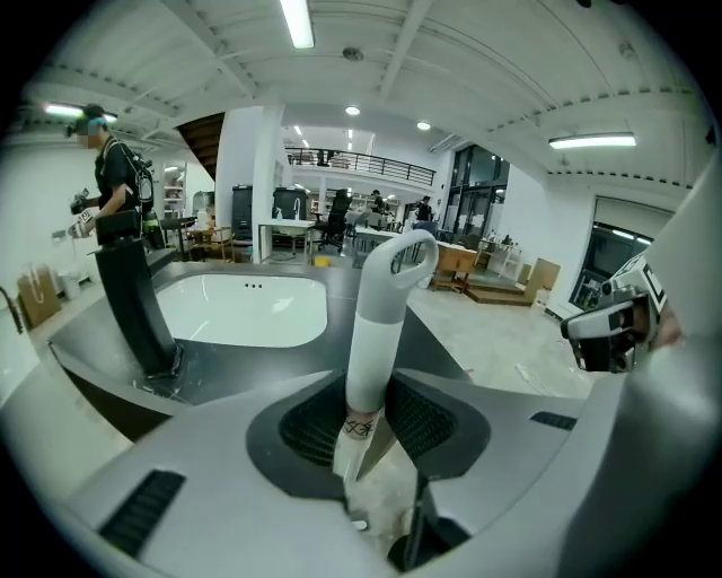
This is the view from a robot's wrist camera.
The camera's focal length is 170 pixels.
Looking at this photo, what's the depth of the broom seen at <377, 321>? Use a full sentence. Measured from the camera, the broom seen at <377, 321> is 79 millimetres away.
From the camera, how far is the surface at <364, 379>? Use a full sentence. The camera's distance to the surface at <364, 379> comes out to 87 millimetres.
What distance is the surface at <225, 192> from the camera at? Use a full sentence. Seen from the camera, the surface at <225, 192> lies at a depth of 2072 millimetres.
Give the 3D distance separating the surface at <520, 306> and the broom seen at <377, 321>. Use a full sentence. The 3D distance between the surface at <520, 306> and the broom seen at <377, 321> comes to 3833 millimetres.
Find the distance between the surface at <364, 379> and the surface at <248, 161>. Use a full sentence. Measured in 3D, the distance from the surface at <364, 379> to the surface at <248, 161> is 3512 millimetres.
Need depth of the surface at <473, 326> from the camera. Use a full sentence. The z-distance from the camera to the surface at <473, 326> is 1753 millimetres.
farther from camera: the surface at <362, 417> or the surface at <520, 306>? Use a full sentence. Of the surface at <362, 417> and the surface at <520, 306>, the one with the larger depth is the surface at <520, 306>.
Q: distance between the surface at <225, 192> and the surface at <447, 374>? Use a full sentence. The real-world distance between the surface at <225, 192> and the surface at <447, 374> is approximately 3407 millimetres.
